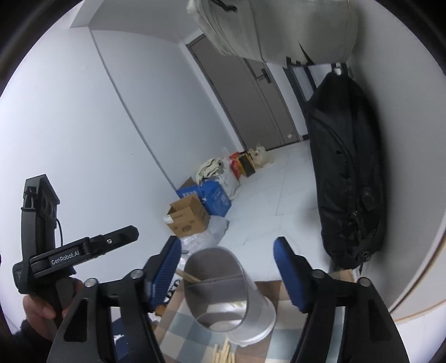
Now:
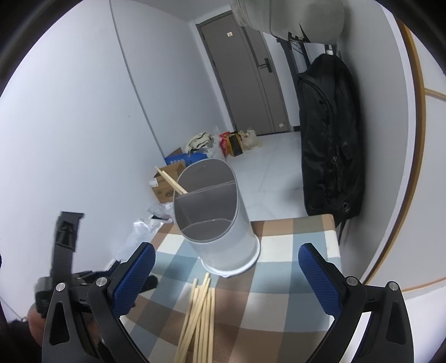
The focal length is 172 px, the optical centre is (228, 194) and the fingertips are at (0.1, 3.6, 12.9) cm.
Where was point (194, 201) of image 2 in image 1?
[205, 289]
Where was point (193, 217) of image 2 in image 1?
[206, 301]
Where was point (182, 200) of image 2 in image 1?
[192, 288]
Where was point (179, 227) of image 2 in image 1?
[192, 315]
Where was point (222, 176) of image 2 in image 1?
[228, 266]
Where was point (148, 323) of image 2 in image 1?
out of view
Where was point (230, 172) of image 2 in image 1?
[235, 263]
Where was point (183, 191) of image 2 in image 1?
[192, 278]
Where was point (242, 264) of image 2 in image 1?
[258, 335]
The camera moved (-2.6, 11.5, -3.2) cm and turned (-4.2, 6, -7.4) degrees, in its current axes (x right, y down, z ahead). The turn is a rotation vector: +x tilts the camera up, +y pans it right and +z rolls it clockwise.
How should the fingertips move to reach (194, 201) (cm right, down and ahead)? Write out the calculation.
Match in image 1: (205, 289)
Lens distortion: too large to triangulate
Estimated depth ≈ 28.0 cm
Right of the camera = (x − centre x) × depth ÷ focal length = (194 − 228) × 28.0 ÷ 172 = -5.5 cm
Down from the camera = (y − centre y) × depth ÷ focal length = (201 − 194) × 28.0 ÷ 172 = 1.1 cm
From the fingertips = (right, down, depth) − fingertips = (-5.5, 1.1, 28.0) − (0.1, 3.6, 12.9) = (-5.6, -2.5, 15.1) cm
Between the fingers? no
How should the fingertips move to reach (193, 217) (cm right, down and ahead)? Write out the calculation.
Match in image 1: (206, 301)
Lens distortion: too large to triangulate
Estimated depth ≈ 29.1 cm
Right of the camera = (x − centre x) × depth ÷ focal length = (193 − 228) × 29.1 ÷ 172 = -5.9 cm
Down from the camera = (y − centre y) × depth ÷ focal length = (217 − 194) × 29.1 ÷ 172 = 3.9 cm
From the fingertips = (right, down, depth) − fingertips = (-5.9, 3.9, 29.1) − (0.1, 3.6, 12.9) = (-6.0, 0.3, 16.2) cm
Between the fingers? no
